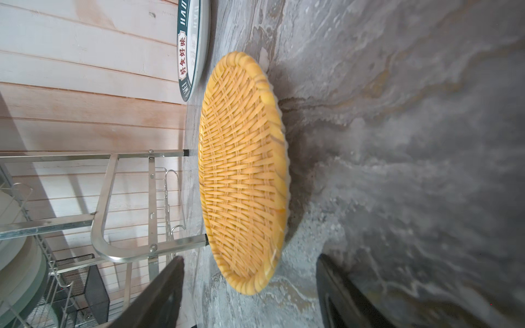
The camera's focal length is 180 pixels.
The estimated depth of the yellow woven plate at pixel (243, 156) from the camera is 15.2 centimeters.
Relative to where the gripper currently aims, the yellow woven plate at pixel (243, 156) lies 0.8 centimeters to the left and 2.4 centimeters up.
